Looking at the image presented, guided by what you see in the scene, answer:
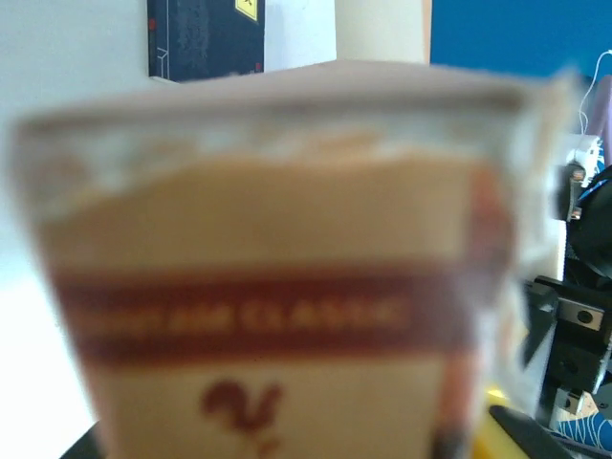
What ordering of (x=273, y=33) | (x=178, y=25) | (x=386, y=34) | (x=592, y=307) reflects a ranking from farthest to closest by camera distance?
(x=386, y=34), (x=273, y=33), (x=178, y=25), (x=592, y=307)

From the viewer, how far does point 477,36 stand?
1.766 feet

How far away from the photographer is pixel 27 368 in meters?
0.198

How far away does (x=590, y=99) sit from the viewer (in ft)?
1.672

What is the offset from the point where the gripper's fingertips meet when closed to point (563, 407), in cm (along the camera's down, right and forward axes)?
(5.2, 12.3, 8.6)

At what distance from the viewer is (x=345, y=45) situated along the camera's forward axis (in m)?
0.604

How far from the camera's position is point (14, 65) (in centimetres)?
18.1

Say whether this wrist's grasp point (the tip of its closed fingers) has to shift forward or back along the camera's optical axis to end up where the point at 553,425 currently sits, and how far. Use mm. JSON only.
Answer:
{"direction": "forward", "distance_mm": 89}

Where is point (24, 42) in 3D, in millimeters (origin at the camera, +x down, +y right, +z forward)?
(-92, -140, 184)

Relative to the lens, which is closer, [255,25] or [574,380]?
[574,380]

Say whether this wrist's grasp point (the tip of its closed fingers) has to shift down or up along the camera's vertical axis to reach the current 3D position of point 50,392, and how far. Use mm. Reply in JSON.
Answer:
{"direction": "down", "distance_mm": 57}

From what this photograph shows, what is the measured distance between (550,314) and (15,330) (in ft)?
0.859

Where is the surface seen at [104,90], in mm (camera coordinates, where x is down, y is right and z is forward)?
(-84, -122, 225)

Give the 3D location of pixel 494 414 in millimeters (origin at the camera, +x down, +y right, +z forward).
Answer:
(30, 31, 61)

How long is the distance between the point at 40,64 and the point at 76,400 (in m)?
0.191

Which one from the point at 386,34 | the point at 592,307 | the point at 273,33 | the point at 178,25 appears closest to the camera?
the point at 592,307

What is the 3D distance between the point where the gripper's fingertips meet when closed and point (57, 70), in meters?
0.209

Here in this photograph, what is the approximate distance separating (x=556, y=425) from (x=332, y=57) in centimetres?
50.1

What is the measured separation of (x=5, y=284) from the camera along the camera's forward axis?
0.185 metres

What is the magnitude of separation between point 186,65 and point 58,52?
0.309 feet

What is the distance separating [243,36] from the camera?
1.096 feet

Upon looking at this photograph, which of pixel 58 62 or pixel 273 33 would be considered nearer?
pixel 58 62

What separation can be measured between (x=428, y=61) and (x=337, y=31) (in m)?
0.150

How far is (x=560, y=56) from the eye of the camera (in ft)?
1.667

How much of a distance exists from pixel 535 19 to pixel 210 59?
0.465 meters

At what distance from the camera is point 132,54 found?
0.786 ft
